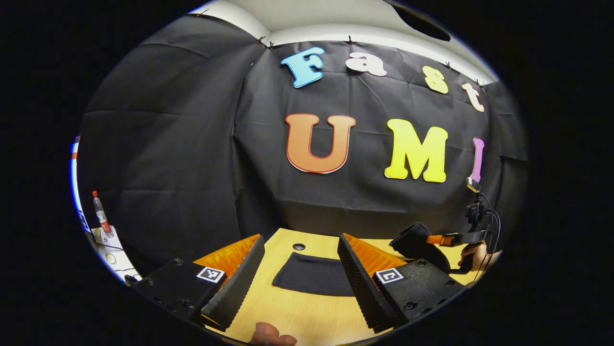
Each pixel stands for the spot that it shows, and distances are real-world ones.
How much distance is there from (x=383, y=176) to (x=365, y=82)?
53.1 centimetres

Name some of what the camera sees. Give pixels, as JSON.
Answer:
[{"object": "bunched waist", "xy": [415, 240]}, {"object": "red-capped bottle", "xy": [99, 213]}, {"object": "table", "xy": [298, 313]}]

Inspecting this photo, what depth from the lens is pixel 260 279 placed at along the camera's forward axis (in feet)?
1.098

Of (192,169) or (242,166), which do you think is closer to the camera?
(192,169)

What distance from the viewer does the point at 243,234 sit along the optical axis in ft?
2.435

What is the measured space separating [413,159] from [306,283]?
694 millimetres

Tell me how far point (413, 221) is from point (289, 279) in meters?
0.630

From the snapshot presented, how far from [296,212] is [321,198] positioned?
0.141 m

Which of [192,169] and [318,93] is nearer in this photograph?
[192,169]

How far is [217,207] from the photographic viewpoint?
61.6cm

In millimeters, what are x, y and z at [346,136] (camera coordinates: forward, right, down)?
(630, 171, -186)

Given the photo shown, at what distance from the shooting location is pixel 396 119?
1.889 feet

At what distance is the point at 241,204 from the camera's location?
71.2 cm

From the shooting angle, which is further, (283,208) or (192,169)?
(283,208)

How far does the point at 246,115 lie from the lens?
2.149ft

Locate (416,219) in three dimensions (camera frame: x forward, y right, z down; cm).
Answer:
(59.0, 54.2, 25.3)

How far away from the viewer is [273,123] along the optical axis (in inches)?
26.83

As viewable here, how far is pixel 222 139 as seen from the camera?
0.617 meters
